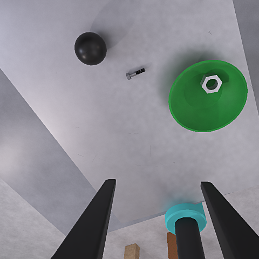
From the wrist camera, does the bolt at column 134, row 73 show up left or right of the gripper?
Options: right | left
left

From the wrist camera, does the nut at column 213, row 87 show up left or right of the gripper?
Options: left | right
right

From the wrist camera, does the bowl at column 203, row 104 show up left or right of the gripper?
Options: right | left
right

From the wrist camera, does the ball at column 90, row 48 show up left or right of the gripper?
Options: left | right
left

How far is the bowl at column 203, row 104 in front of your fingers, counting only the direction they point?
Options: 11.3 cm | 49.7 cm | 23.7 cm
23.7 cm

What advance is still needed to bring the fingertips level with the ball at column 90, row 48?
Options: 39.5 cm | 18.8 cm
18.8 cm

